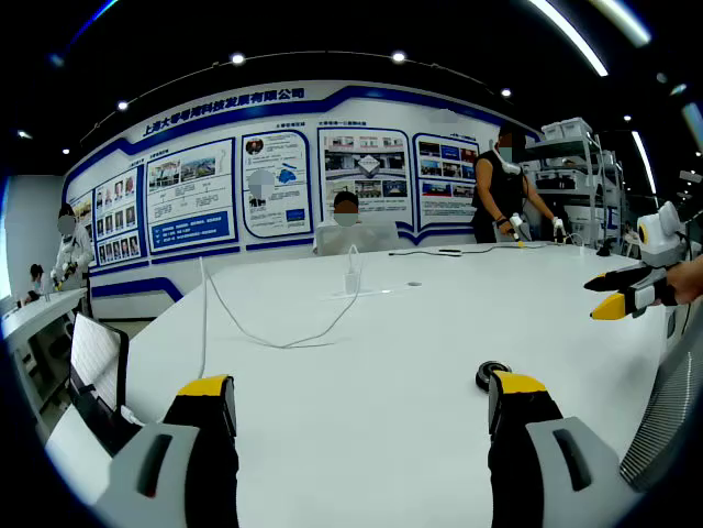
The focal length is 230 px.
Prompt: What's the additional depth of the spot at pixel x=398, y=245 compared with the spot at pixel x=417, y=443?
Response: Roughly 1087 millimeters

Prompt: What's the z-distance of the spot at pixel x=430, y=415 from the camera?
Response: Roughly 191 millimeters

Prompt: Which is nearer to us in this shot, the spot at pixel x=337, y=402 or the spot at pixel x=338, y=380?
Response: The spot at pixel x=337, y=402

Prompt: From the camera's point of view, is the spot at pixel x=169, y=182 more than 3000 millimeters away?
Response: Nope

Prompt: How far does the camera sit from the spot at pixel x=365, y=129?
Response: Roughly 2065 millimeters

